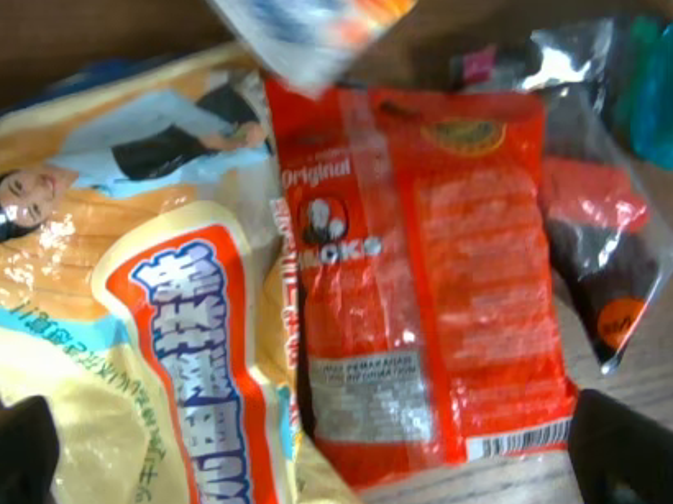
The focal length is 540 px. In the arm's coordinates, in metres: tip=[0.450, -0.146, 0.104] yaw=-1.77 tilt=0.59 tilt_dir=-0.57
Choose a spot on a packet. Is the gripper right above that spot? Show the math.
Packet: pixel (79, 222)
Where the gripper would land: (270, 376)
Error right in the picture ≈ -0.051 m
Error up in the picture ≈ 0.041 m
Picture right, in the arm's axes = (cos(yaw), sin(yaw)) = (cos(-1.77), sin(-1.77)) = (-0.198, -0.980)
Picture up, in the arm's axes = (-sin(yaw), cos(yaw)) = (0.980, -0.198)
Move = error right × picture right + error up × picture up = -0.051 × (-0.198, -0.980) + 0.041 × (0.980, -0.198) = (0.050, 0.042) m
Goal = tip + move = (0.450, -0.146) + (0.050, 0.042) = (0.500, -0.104) m
Distance to move = √(0.050² + 0.042²) = 0.065 m
Lined up (within 0.02 m)? 0.065 ≥ 0.02, so no
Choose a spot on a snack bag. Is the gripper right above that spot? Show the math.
Snack bag: pixel (444, 389)
Where the gripper would land: (270, 376)
Error right in the picture ≈ 0.061 m
Error up in the picture ≈ -0.010 m
Picture right, in the arm's axes = (cos(yaw), sin(yaw)) = (cos(-1.77), sin(-1.77)) = (-0.198, -0.980)
Picture up, in the arm's axes = (-sin(yaw), cos(yaw)) = (0.980, -0.198)
Move = error right × picture right + error up × picture up = 0.061 × (-0.198, -0.980) + (-0.010) × (0.980, -0.198) = (-0.022, -0.058) m
Goal = tip + move = (0.450, -0.146) + (-0.022, -0.058) = (0.428, -0.204) m
Distance to move = √((-0.022)² + (-0.058)²) = 0.062 m
Lined up (within 0.02 m)? 0.062 ≥ 0.02, so no
